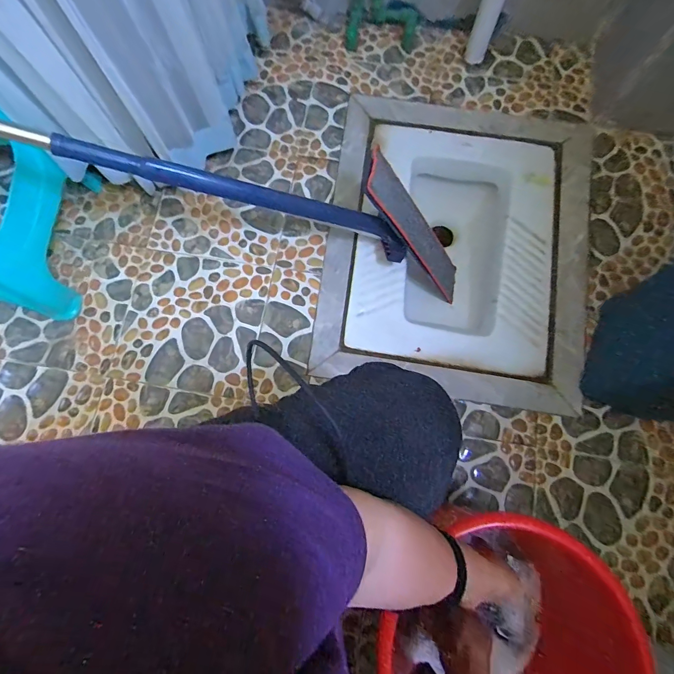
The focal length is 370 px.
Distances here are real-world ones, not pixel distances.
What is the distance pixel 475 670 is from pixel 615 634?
187mm

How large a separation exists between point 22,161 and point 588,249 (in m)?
1.25

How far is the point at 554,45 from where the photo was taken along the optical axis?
1.05 metres

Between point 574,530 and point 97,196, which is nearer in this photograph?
point 574,530

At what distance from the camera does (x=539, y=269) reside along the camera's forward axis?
2.947 feet

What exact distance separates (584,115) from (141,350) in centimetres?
126.9

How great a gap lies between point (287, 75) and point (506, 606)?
4.238ft

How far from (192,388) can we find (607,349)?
1042 millimetres

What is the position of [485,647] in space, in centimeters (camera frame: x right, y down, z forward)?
(19.6, 41.0, 48.3)

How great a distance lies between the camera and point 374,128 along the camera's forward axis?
980 mm

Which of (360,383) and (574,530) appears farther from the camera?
(574,530)

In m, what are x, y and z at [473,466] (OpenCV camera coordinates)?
(0.290, 0.274, 0.774)

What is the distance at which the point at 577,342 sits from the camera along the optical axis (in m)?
0.86

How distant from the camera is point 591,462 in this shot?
787 mm

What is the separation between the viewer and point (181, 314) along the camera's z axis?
828mm

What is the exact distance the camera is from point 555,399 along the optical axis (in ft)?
2.70

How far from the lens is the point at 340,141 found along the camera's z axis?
37.56 inches

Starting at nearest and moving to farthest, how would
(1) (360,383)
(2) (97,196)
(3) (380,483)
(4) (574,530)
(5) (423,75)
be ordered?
(3) (380,483), (1) (360,383), (4) (574,530), (2) (97,196), (5) (423,75)

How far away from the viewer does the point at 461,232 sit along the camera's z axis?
1.12 m

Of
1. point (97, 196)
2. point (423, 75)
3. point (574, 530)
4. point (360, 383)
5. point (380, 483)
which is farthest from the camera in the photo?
point (423, 75)

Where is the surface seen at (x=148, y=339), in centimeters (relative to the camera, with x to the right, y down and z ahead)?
(-42.2, 0.6, 81.7)

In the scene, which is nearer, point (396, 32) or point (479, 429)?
point (479, 429)

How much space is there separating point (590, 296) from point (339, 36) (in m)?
0.98
